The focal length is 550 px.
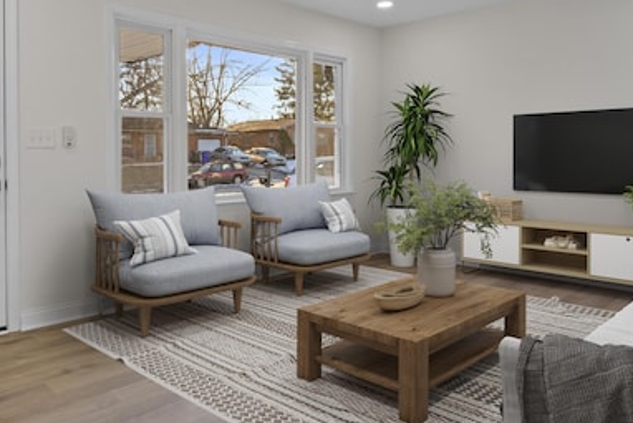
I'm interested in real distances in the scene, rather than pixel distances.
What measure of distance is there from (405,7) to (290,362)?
3.83 m

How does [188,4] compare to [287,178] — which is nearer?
[188,4]

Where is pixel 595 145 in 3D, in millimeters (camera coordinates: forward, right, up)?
(4860, 2493, 598)

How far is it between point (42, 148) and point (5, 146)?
22 cm

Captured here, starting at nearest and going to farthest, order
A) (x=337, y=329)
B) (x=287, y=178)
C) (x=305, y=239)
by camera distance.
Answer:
1. (x=337, y=329)
2. (x=305, y=239)
3. (x=287, y=178)

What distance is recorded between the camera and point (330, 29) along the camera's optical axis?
573cm

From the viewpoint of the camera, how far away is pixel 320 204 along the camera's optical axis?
17.0 ft

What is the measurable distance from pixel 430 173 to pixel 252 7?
8.60 feet

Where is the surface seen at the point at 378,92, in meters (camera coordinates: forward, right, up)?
(6.38, 0.73, 1.42)

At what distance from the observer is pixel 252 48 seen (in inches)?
201

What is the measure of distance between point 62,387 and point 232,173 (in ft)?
8.73

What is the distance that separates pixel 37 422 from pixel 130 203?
5.54 ft

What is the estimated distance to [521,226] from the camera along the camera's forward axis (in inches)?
199

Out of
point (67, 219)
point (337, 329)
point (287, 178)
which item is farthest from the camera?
point (287, 178)

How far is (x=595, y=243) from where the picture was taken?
4596 millimetres

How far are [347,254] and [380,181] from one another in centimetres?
181

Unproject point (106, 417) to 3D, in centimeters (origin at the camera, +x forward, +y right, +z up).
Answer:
(252, -92, -90)

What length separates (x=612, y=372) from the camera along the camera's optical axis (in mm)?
1470

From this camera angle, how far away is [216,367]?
3061 millimetres

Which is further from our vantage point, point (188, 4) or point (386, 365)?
point (188, 4)

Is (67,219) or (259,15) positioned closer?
(67,219)

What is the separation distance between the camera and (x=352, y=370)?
2.68 metres

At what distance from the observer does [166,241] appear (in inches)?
146
